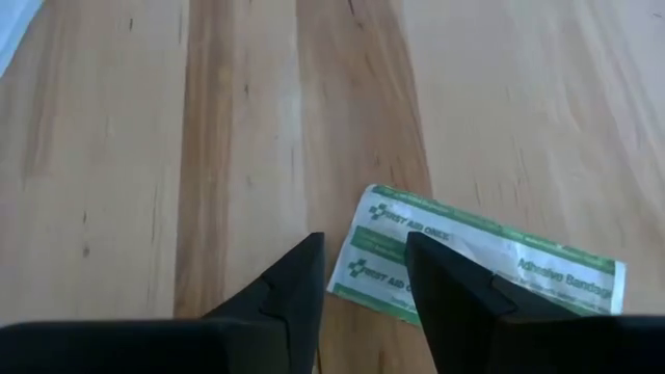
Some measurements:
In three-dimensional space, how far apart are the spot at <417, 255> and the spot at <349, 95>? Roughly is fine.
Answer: 0.06 m.
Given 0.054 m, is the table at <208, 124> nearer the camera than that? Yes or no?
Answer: No.
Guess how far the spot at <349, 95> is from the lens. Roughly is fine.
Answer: 0.11 m.
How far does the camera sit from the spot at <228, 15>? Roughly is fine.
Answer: 0.12 m.
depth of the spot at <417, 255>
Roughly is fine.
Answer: 0.09 m.
